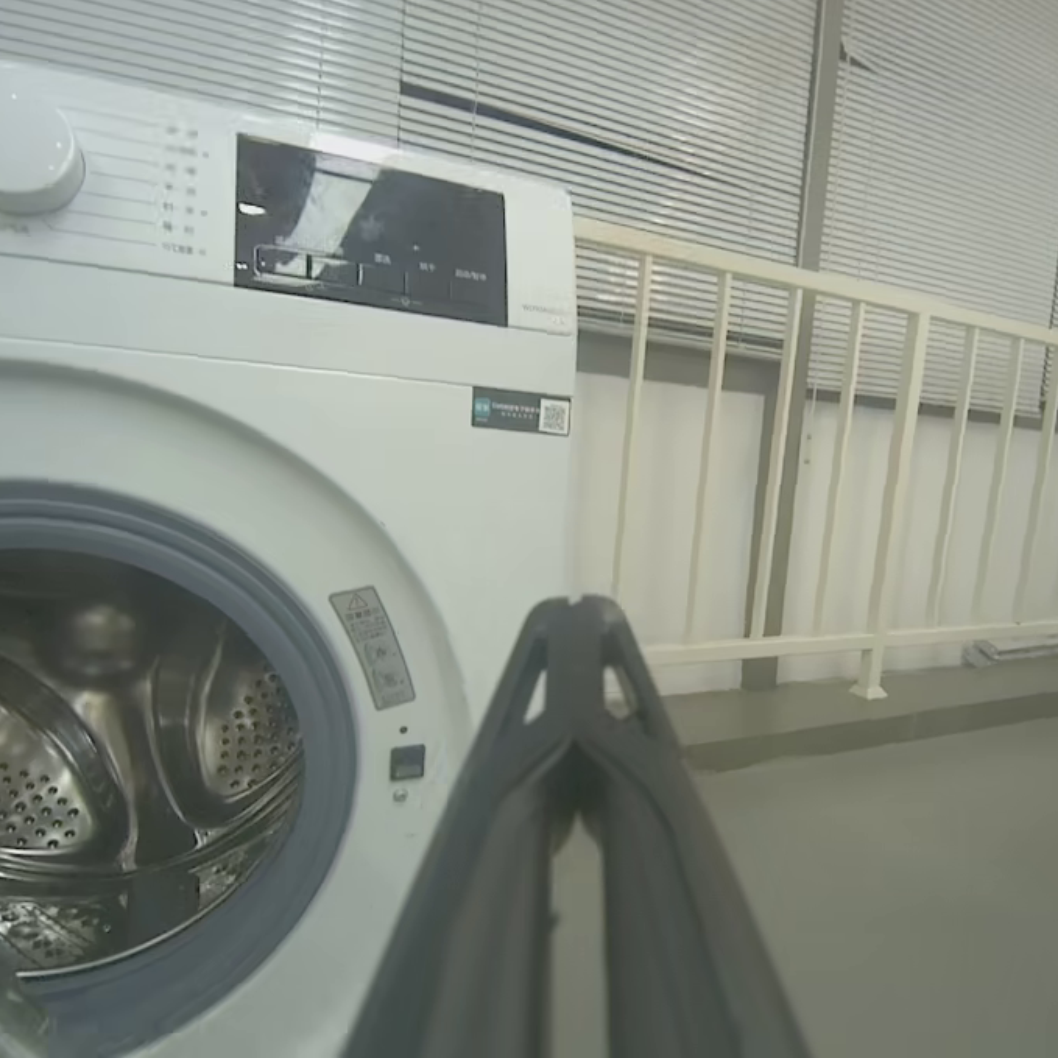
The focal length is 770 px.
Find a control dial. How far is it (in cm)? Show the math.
Position in the image: (11, 141)
Edge pixels: (14, 89), (14, 214)
Size in the image = 214 - 89 = 125 px
True size ~ 5.7 cm
Distance = focal length * true size / size in the image = 770 * 5.7 / 125 = 35.1 cm
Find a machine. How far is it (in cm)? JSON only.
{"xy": [88, 354], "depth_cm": 37.1}
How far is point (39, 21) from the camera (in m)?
1.070
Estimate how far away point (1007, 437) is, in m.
1.935
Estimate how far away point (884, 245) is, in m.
1.791
